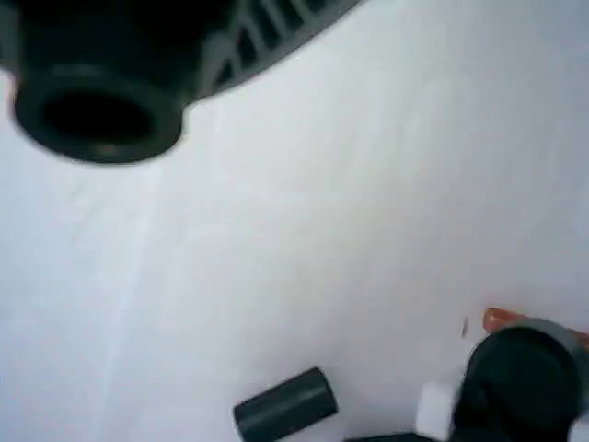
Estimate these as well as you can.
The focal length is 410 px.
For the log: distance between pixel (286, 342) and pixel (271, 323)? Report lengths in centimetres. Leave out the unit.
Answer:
1.8
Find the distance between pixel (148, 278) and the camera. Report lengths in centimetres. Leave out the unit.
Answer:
30.6
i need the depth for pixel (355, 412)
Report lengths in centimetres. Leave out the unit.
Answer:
30.0
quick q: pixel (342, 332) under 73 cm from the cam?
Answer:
Yes
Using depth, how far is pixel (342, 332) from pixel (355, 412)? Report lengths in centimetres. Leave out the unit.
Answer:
5.6
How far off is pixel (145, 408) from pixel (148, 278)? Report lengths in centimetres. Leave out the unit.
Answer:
8.9
